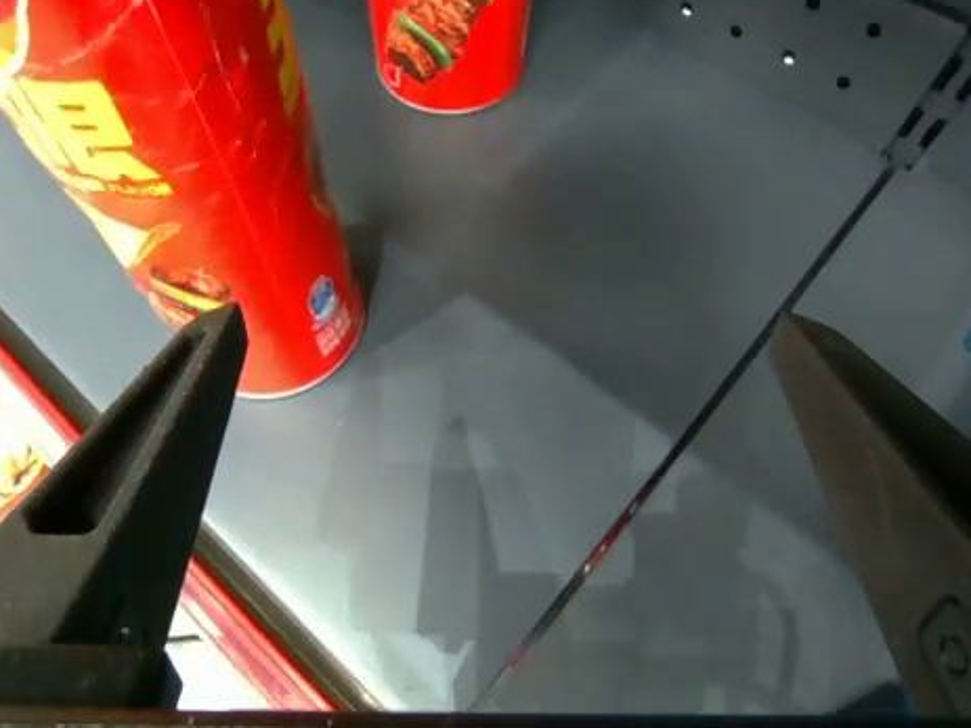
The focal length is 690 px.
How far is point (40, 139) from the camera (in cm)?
14.0
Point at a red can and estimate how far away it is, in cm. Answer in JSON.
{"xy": [135, 66], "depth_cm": 12.3}
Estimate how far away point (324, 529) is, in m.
0.230
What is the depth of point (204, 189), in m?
0.153
